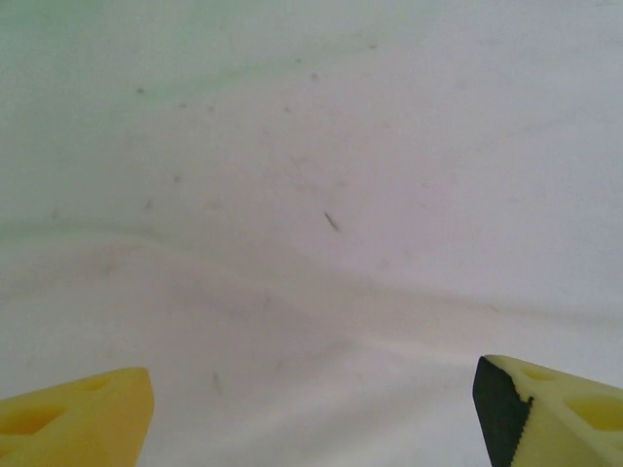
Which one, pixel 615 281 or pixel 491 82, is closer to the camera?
pixel 491 82

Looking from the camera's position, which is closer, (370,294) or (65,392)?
(65,392)

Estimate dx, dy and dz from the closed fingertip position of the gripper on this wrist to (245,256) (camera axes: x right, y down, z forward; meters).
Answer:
(-0.024, -0.026, 0.052)

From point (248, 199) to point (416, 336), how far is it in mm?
94

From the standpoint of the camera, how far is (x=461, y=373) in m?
0.18

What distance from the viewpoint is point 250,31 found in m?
0.14

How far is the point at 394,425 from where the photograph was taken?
167 mm

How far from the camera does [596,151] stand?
7.80 inches

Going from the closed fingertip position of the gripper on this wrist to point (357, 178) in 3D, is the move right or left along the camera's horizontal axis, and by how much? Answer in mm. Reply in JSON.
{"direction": "right", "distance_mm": 20}

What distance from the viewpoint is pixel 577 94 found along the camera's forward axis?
19.3 cm

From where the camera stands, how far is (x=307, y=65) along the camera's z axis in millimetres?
150

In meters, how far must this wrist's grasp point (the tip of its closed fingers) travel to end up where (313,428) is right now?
0.08

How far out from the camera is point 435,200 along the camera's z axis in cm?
17.0

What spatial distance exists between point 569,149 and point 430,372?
0.435ft

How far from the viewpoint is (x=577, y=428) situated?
0.195 ft

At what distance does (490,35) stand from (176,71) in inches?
5.57

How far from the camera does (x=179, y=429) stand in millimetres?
140

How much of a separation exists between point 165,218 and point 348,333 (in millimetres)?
85

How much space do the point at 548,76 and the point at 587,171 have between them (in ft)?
0.17

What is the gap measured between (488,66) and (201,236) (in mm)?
150

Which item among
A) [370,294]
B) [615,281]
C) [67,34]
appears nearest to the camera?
[67,34]

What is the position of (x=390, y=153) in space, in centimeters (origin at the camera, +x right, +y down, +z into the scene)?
(3.6, -3.4, 16.2)

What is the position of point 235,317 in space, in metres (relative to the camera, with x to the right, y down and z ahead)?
(-0.027, 0.032, 0.145)

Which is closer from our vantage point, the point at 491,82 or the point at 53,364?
the point at 53,364

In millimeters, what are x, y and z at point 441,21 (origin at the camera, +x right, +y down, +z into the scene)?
(60, -94, 168)

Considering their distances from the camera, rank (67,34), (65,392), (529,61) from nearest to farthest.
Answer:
(65,392), (67,34), (529,61)

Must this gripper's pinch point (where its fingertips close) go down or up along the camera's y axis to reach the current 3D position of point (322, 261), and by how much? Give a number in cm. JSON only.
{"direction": "up", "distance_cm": 2.4}
